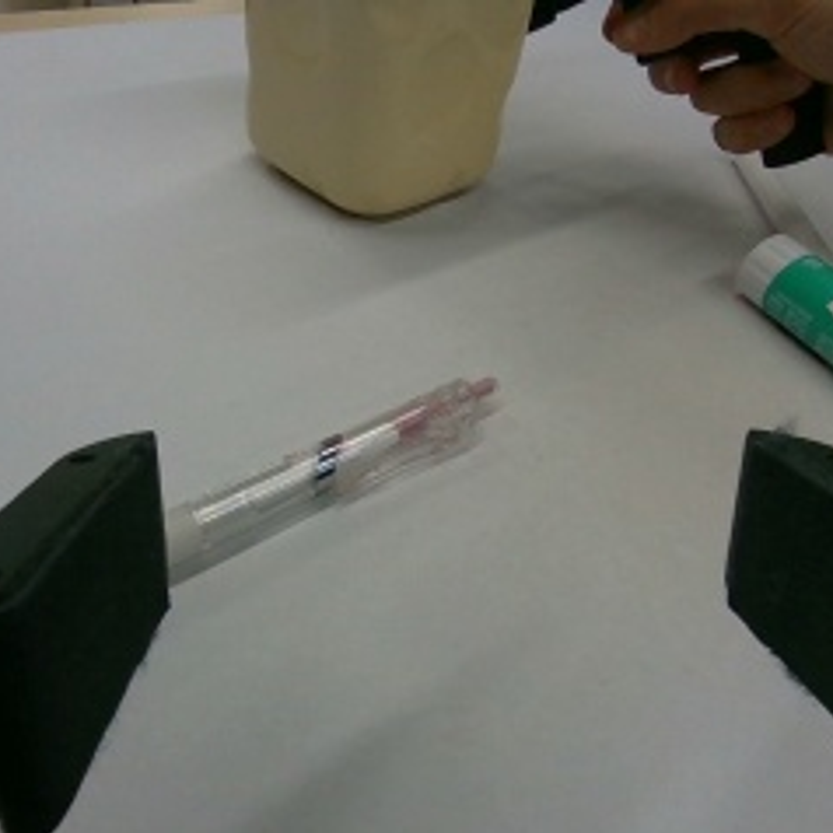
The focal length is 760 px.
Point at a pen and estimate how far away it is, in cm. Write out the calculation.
Pixel: (348, 463)
Endpoints: (317, 450), (341, 501)
Span in pixels = sqrt((341 - 317)^2 + (501 - 450)^2) = 56 px
Real span: about 1.5 cm
Depth = focal length * real span / span in pixels = 760 * 1.5 / 56 = 20.4 cm
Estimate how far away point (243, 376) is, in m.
0.216
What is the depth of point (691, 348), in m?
0.261
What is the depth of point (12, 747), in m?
0.065
